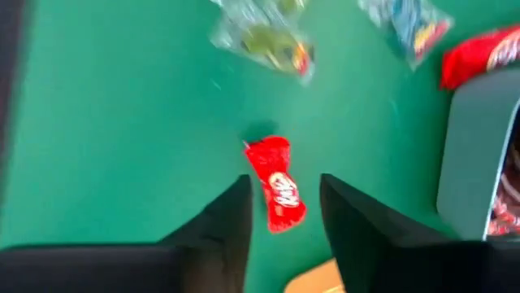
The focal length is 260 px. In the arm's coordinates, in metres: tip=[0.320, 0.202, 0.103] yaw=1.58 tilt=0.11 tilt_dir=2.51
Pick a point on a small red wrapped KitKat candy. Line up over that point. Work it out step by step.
Small red wrapped KitKat candy: pixel (276, 182)
Where the gripper would land: (267, 142)
Offset right in the image ~ 0.007 m
Offset up in the image ~ -0.027 m
Image right, in the arm's axes = (cos(yaw), sin(yaw)) = (cos(1.58), sin(1.58)) = (-0.009, 1.000)
Image up, in the arm's axes = (-sin(yaw), cos(yaw)) = (-1.000, -0.009)
Move = offset right * image right + offset up * image up = 0.007 * (-0.009, 1.000) + (-0.027) * (-1.000, -0.009) = (0.027, 0.007) m
Goal = tip + move = (0.320, 0.202) + (0.027, 0.007) = (0.347, 0.209) m
Distance to move = sqrt(0.027**2 + 0.007**2) = 0.028 m
Lined up already (within 0.02 m)? 0.028 >= 0.02, so no
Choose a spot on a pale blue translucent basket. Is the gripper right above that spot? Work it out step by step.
Pale blue translucent basket: pixel (470, 155)
Where the gripper would land: (267, 142)
Offset right in the image ~ 0.150 m
Offset up in the image ~ -0.010 m
Image right, in the arm's axes = (cos(yaw), sin(yaw)) = (cos(1.58), sin(1.58)) = (-0.009, 1.000)
Image up, in the arm's axes = (-sin(yaw), cos(yaw)) = (-1.000, -0.009)
Move = offset right * image right + offset up * image up = 0.150 * (-0.009, 1.000) + (-0.010) * (-1.000, -0.009) = (0.009, 0.150) m
Goal = tip + move = (0.320, 0.202) + (0.009, 0.150) = (0.329, 0.352) m
Distance to move = sqrt(0.009**2 + 0.150**2) = 0.150 m
Lined up (within 0.02 m)? 0.150 >= 0.02, so no
